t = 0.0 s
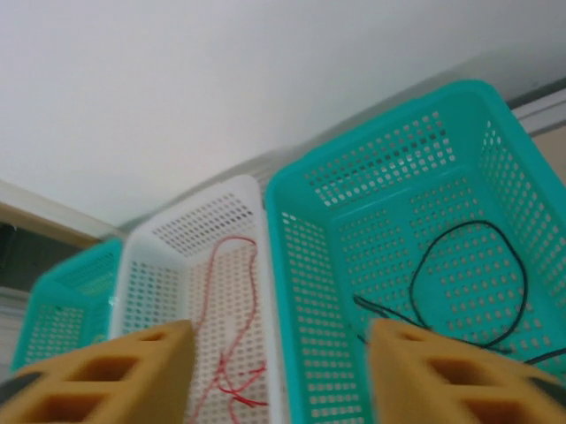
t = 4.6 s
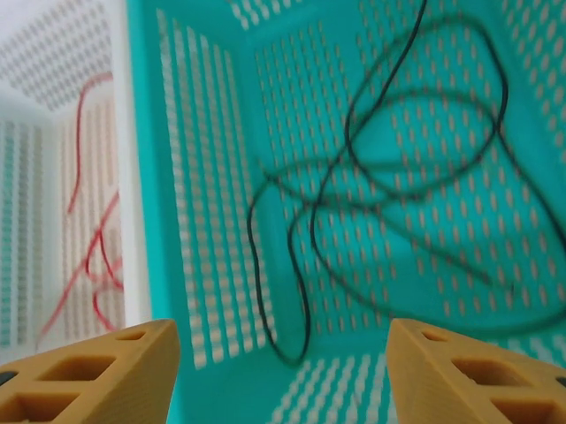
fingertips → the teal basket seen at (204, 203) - 161 millimetres
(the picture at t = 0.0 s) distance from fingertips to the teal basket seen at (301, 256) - 316 millimetres
